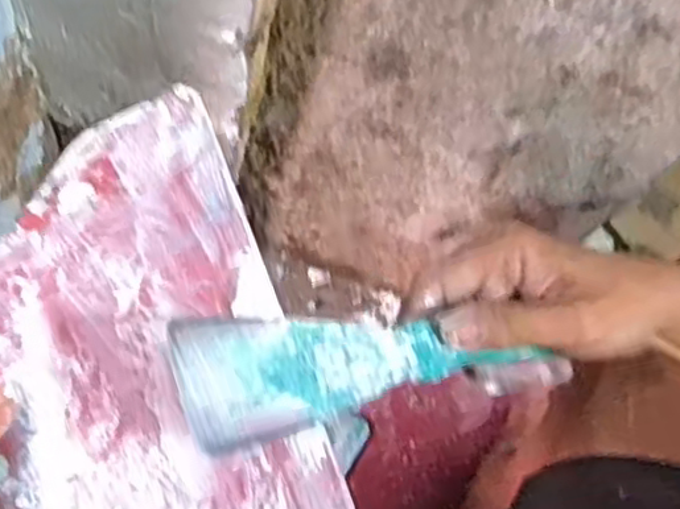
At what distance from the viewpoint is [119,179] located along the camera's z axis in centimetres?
32.0

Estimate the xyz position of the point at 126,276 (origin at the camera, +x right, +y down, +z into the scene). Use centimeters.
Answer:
(-8.7, 0.9, 31.5)

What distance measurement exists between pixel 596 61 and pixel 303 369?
1.060 feet

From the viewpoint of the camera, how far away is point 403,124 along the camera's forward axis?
63.8cm

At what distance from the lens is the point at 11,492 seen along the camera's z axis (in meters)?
0.31

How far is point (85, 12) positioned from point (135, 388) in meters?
0.34

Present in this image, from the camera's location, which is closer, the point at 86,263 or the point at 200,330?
the point at 200,330

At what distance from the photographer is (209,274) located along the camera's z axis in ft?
1.02

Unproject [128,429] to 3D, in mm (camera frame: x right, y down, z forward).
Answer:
(-83, 68, 302)

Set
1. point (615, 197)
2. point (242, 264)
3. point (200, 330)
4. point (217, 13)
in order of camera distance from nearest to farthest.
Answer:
1. point (200, 330)
2. point (242, 264)
3. point (217, 13)
4. point (615, 197)

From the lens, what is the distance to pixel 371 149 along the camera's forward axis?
68.2 cm

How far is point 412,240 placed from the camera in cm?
79.1

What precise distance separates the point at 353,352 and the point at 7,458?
14.7 centimetres

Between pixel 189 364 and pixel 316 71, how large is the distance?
1.257 feet

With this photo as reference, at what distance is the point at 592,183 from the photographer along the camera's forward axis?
0.63m

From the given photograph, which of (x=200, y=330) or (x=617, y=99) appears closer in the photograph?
(x=200, y=330)

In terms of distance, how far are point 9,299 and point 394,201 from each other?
18.30 inches

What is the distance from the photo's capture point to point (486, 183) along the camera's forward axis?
672 millimetres

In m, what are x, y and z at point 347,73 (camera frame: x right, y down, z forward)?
(0.002, -0.130, 0.603)

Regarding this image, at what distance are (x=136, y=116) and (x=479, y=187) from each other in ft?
1.33

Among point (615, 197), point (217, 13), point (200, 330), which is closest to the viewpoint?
point (200, 330)

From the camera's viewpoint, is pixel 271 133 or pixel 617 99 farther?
pixel 271 133

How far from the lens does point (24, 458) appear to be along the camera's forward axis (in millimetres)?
309
